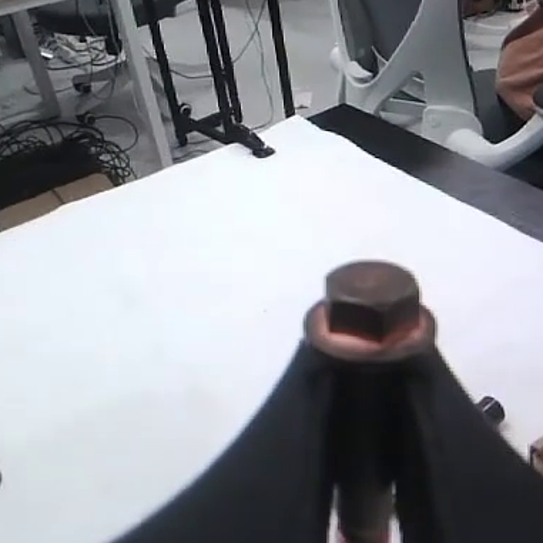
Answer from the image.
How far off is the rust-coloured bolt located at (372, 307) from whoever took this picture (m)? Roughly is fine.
Close to 0.10 metres.
